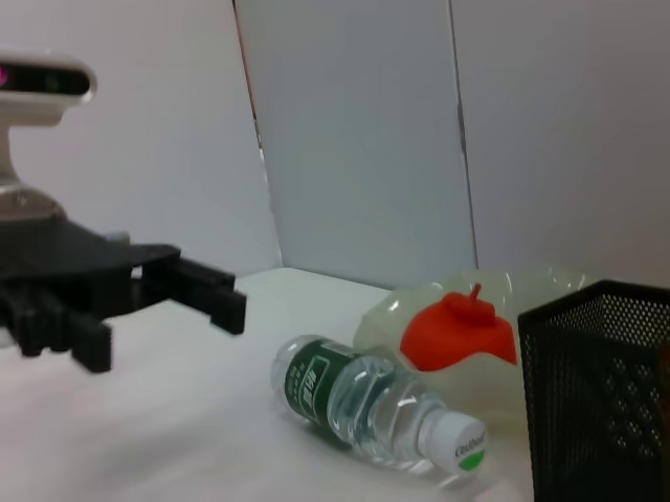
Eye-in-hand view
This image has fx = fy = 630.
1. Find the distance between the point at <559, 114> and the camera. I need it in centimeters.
Roughly 52.0cm.
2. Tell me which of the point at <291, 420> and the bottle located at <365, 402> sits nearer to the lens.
The bottle located at <365, 402>.
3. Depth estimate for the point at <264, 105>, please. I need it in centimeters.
Roughly 91.1cm.
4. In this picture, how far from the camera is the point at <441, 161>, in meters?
Roughly 0.646m.
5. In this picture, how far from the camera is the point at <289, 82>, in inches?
Roughly 33.1in.
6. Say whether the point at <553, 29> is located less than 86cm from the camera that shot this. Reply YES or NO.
YES.
